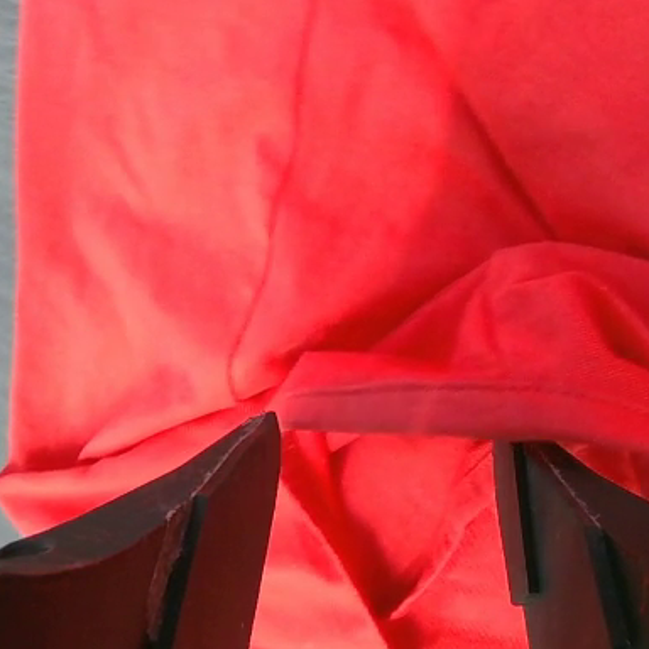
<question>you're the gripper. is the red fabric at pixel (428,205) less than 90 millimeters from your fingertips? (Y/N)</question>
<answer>Y</answer>
